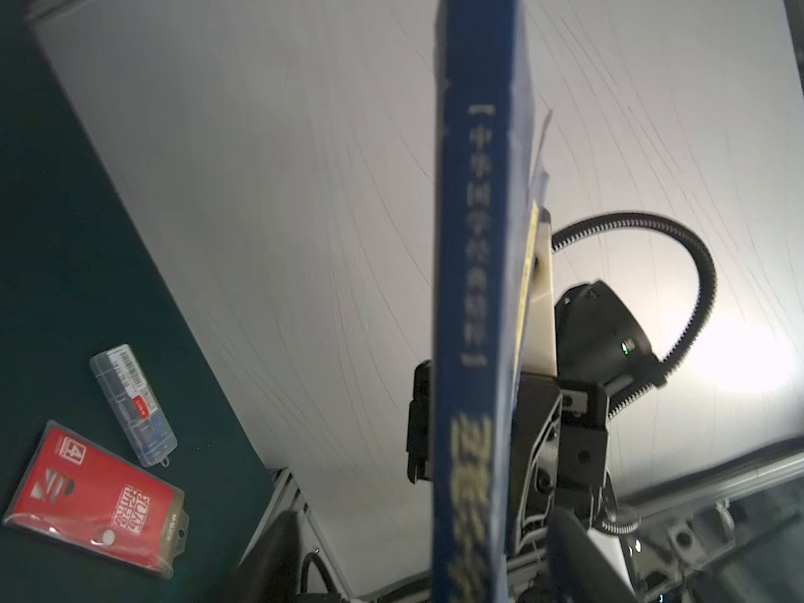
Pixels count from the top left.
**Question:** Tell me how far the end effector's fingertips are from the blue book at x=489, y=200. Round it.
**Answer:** 0.07 meters

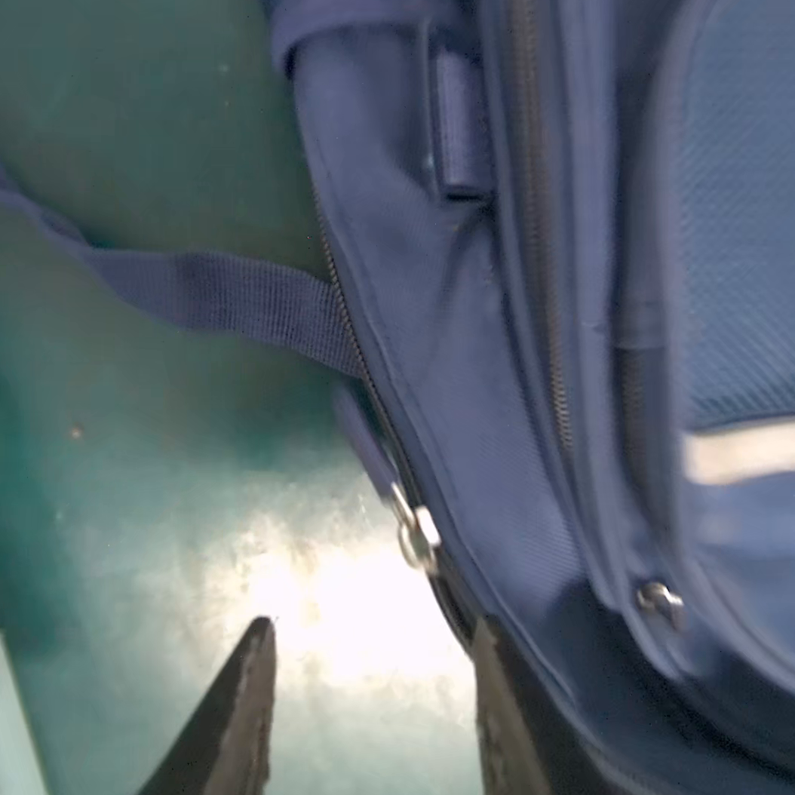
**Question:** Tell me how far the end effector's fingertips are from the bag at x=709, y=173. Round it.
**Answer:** 0.11 meters

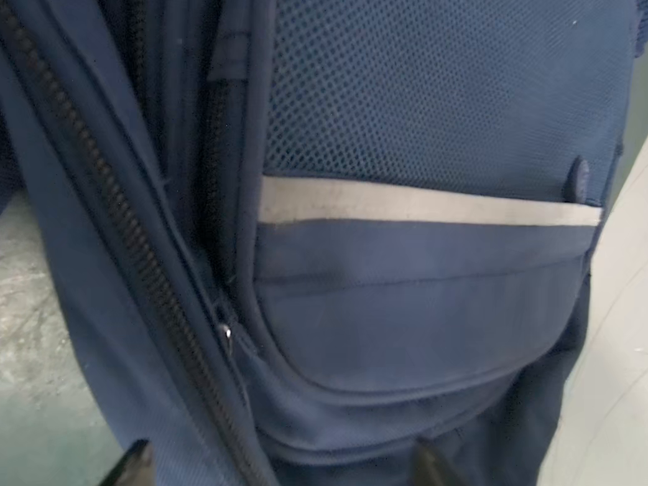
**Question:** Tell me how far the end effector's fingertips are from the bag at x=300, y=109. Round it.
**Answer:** 0.08 meters

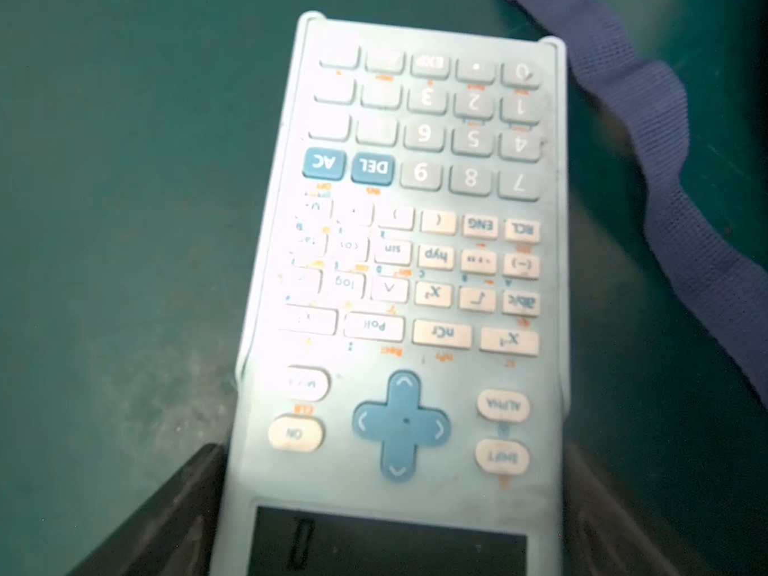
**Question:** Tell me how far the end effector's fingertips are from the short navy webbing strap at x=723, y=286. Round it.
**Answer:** 0.11 meters

